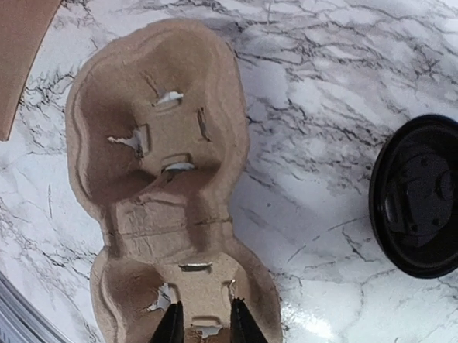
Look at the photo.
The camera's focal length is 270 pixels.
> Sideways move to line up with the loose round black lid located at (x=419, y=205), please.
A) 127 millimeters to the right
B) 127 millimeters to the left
A
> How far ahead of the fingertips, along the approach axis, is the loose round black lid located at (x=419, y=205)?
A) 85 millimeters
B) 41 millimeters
B
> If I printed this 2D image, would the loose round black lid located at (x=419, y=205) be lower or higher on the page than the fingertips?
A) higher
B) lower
A
